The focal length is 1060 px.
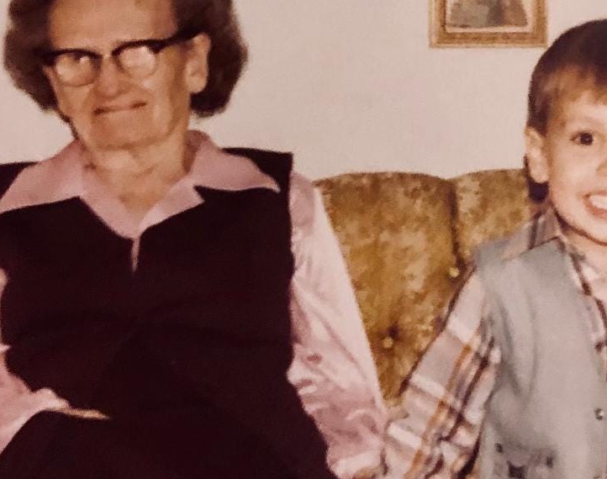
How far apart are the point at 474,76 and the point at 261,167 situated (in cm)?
29

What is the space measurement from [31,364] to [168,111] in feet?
1.05

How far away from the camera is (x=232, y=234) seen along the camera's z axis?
118 centimetres

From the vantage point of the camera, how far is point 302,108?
1326 mm

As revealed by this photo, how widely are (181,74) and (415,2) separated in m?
0.31

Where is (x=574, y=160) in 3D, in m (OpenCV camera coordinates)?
(0.27, -0.08, 1.04)

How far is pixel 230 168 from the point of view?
1.23 metres

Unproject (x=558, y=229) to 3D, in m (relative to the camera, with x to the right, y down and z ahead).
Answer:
(0.26, -0.01, 1.07)

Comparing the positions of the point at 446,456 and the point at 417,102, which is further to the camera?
the point at 417,102

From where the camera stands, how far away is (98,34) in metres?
1.18

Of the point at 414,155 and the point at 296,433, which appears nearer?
the point at 296,433

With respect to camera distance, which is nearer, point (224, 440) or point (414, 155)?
point (224, 440)

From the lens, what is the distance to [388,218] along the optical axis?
1305 mm

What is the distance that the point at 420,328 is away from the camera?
1296 mm

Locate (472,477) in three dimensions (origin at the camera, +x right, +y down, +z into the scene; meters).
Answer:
(0.20, 0.28, 1.27)

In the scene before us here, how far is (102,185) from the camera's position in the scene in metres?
1.21

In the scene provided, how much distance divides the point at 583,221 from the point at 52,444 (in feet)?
1.87

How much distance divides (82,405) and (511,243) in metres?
0.48

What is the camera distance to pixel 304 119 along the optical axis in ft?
4.36

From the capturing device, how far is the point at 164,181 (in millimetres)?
1219

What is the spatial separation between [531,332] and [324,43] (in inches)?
18.6
